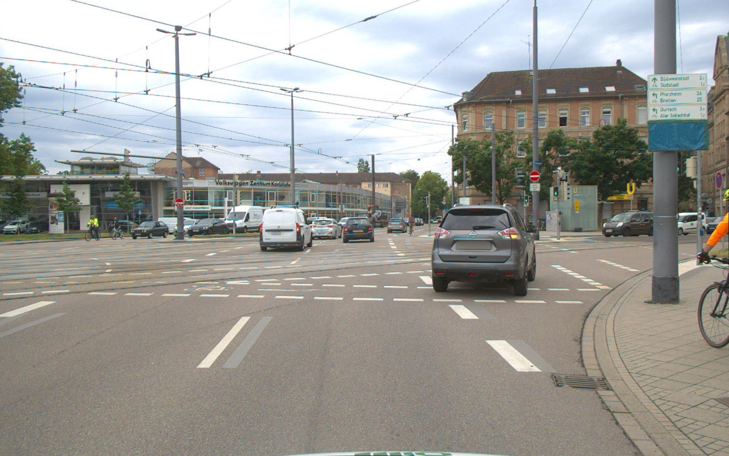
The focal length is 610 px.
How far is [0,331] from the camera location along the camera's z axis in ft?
25.1

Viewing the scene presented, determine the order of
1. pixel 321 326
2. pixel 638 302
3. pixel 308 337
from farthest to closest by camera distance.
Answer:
pixel 638 302 > pixel 321 326 > pixel 308 337

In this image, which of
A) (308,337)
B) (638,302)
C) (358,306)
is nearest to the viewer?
(308,337)

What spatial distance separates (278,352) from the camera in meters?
6.76

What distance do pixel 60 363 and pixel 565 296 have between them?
8732 mm

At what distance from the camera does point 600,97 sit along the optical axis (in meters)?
75.6

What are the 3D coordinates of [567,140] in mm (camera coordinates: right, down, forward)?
(22618, -9176, 70549)

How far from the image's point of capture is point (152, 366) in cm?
608

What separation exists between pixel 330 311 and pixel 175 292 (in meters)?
3.47

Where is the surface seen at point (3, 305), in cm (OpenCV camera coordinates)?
(-577, 122, 966)

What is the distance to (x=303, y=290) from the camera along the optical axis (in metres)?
11.9

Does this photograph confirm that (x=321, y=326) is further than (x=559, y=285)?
No

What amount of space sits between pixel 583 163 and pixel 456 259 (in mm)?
61583

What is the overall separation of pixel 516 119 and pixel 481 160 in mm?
14019

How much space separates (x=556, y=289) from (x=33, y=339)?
9.48 m

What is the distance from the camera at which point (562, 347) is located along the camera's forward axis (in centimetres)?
723

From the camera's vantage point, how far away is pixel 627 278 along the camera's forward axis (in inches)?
583

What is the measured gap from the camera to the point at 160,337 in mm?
7477

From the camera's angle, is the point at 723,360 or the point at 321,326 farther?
the point at 321,326

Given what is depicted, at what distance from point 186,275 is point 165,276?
0.47 meters

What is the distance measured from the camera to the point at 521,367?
632 cm

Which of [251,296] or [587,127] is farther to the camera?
[587,127]

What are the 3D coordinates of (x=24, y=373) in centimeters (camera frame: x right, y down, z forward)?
(-329, 135, 583)
